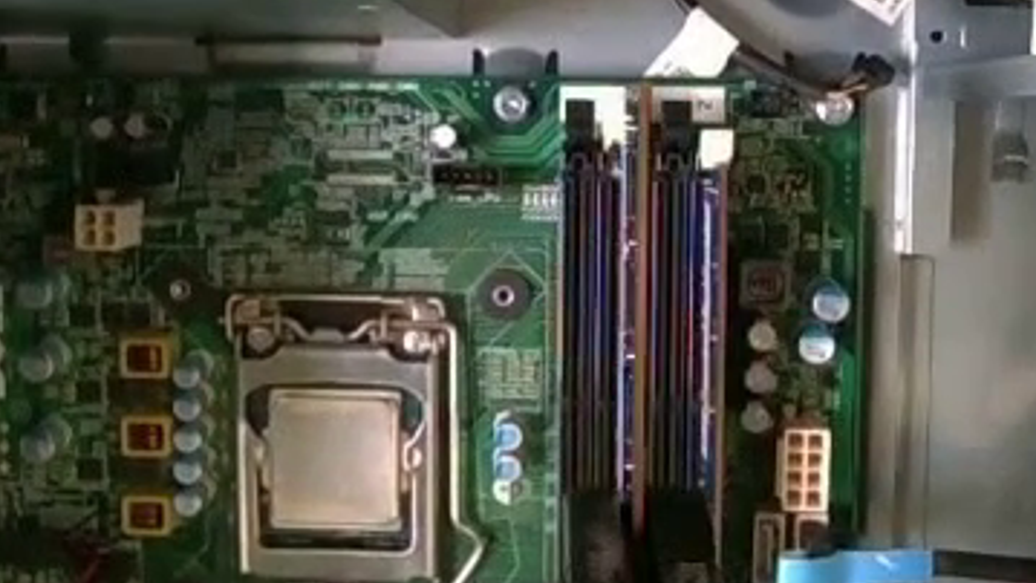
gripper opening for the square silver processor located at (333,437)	1.2 inches
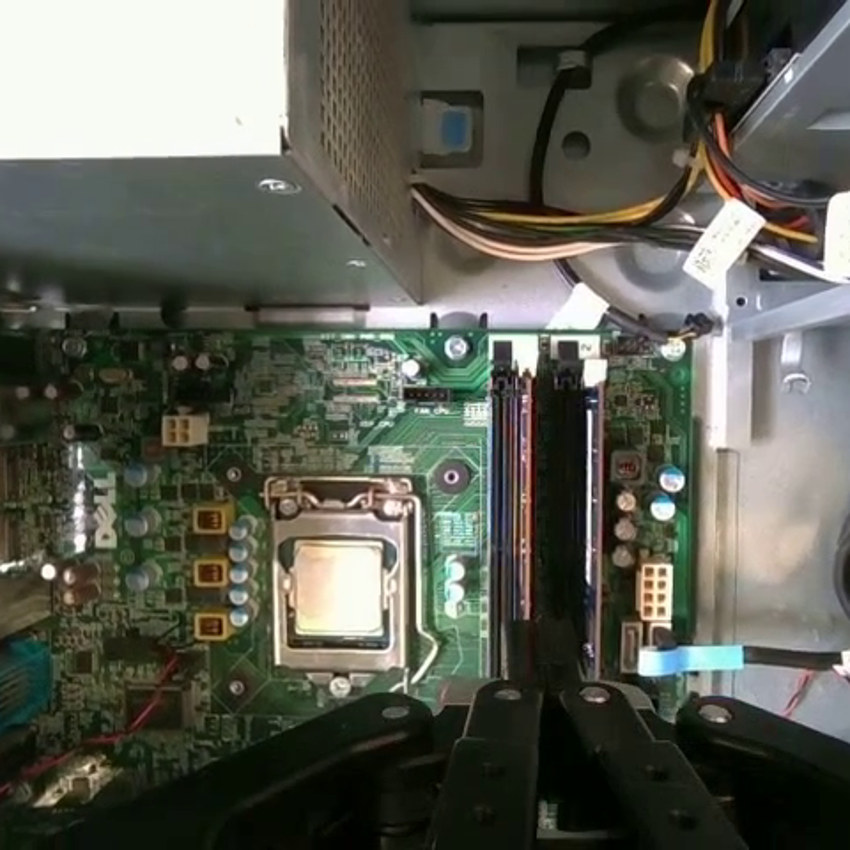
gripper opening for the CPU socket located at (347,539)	1.9 inches
